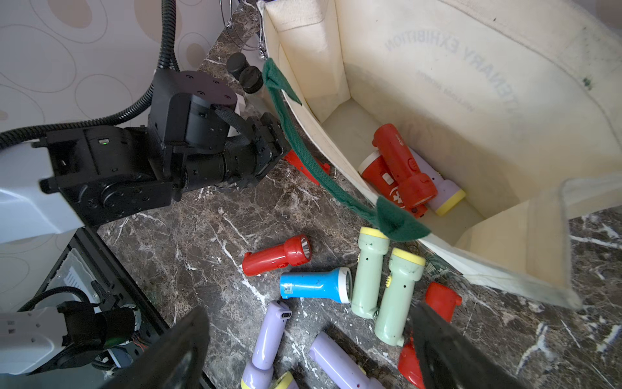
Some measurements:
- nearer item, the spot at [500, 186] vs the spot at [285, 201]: the spot at [500, 186]
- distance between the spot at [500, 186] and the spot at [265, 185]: 0.368 metres
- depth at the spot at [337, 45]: 0.298 metres
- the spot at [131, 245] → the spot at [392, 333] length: 0.577 metres
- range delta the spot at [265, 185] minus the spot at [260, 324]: 0.058 metres
